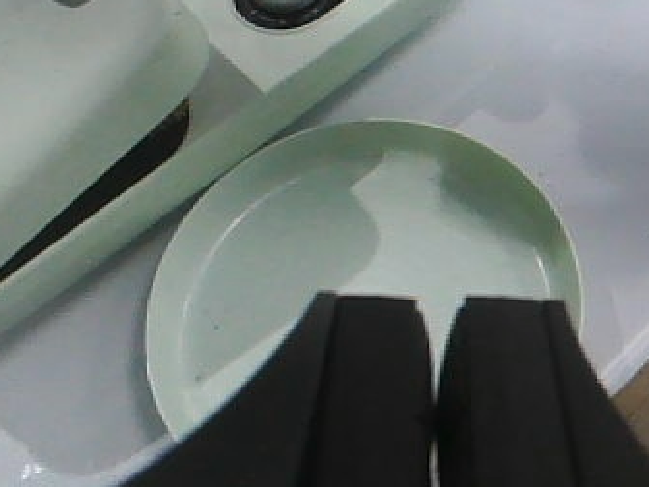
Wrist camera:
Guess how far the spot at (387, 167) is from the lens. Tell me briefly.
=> About 44.8cm from the camera.
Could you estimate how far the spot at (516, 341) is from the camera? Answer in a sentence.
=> Its depth is about 10.1cm.
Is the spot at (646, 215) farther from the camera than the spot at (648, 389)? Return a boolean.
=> false
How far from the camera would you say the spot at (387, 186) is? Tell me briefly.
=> 44.3cm, roughly.
